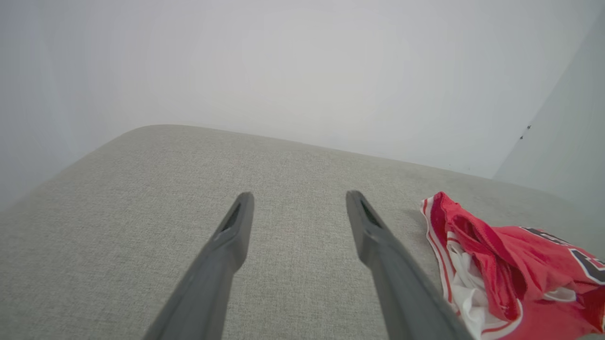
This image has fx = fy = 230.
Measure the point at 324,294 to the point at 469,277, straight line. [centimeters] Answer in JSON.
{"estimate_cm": 14.6}

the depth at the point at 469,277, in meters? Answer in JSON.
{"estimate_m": 0.227}

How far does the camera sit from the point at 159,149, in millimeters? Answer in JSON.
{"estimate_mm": 389}

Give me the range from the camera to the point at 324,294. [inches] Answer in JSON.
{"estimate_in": 8.5}

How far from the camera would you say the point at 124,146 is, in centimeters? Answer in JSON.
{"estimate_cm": 39.2}

